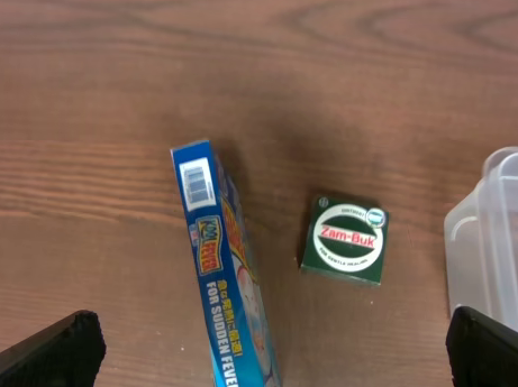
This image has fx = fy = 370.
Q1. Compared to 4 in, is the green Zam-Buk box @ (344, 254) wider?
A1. No

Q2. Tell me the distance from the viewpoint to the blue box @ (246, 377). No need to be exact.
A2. 7 in

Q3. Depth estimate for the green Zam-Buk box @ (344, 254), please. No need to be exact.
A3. 11 in

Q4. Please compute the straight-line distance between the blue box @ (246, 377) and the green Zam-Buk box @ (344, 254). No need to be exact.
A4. 5 in

